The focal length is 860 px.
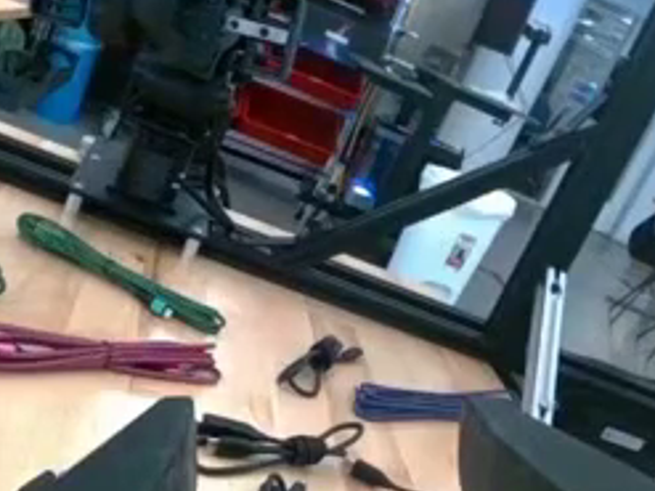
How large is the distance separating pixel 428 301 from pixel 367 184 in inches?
141.20

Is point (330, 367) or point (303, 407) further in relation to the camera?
point (330, 367)

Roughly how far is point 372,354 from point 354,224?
129 millimetres

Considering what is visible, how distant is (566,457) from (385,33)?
4400mm

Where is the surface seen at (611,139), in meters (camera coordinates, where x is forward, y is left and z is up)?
(0.775, -0.245, 0.091)

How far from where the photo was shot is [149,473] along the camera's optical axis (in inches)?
3.13

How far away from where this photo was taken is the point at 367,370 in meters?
0.679

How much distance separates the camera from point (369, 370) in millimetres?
682

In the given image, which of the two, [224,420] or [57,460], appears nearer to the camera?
[57,460]

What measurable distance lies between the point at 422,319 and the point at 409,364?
8.8cm

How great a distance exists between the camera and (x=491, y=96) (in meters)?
3.987

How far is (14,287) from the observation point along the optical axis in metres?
0.543

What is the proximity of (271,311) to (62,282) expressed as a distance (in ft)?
0.620

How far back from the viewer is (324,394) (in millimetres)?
601

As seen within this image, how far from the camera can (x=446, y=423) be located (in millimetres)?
651

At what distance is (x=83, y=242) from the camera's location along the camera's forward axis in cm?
62.8

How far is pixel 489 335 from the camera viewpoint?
0.833 metres

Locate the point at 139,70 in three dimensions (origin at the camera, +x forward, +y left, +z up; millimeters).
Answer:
(689, 153, 140)

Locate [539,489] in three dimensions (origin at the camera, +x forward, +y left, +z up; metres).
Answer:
(0.083, -0.020, -0.024)

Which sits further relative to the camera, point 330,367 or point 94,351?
point 330,367

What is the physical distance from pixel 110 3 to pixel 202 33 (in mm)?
70

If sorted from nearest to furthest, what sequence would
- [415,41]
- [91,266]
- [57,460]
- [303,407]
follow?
[57,460]
[303,407]
[91,266]
[415,41]

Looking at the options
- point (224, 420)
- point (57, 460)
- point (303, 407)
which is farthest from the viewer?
point (303, 407)
